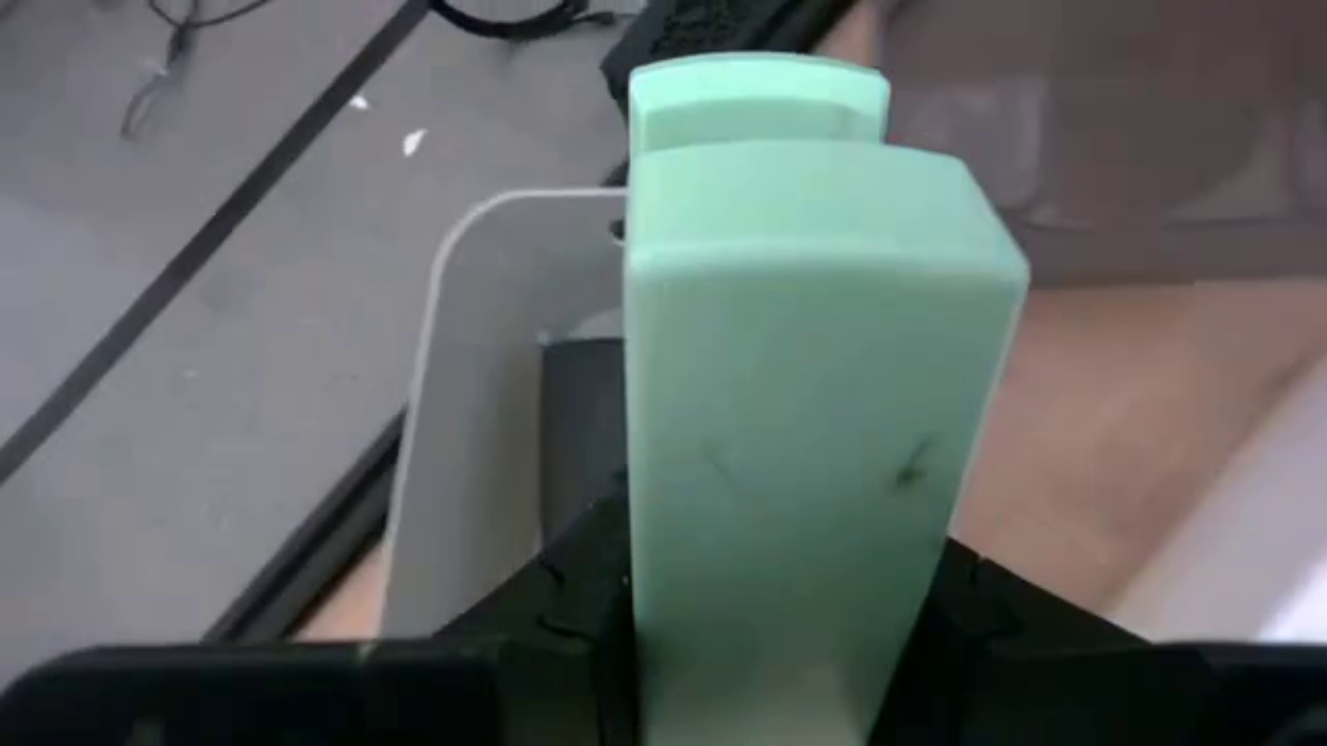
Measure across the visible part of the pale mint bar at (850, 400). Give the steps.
Physical size ≈ 3.0 cm
Endpoints: (629, 400), (985, 400)
Size in the image = 985 - 629 = 356 px
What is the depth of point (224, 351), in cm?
129.1
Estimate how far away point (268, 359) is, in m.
1.27
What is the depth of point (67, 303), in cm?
140.9
